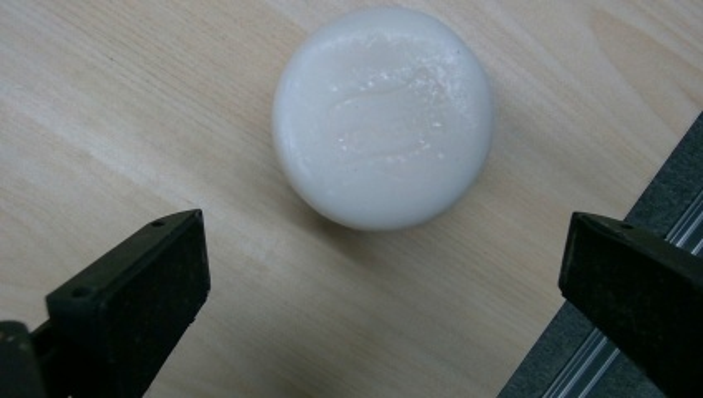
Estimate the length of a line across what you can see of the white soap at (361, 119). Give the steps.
Real size ≈ 6.2 cm
Edges: (272, 119), (491, 119)
Apparent size = 491 - 272 = 219 px
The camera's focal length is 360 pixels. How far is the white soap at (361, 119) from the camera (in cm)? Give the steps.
Distance from the camera = focal length × real size / apparent size = 360 × 6.2 / 219 = 10.2 cm
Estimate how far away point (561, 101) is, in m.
0.140
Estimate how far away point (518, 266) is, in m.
0.148
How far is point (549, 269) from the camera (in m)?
0.148
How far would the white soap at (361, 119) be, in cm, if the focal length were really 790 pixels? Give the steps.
Distance from the camera = focal length × real size / apparent size = 790 × 6.2 / 219 = 22.4 cm
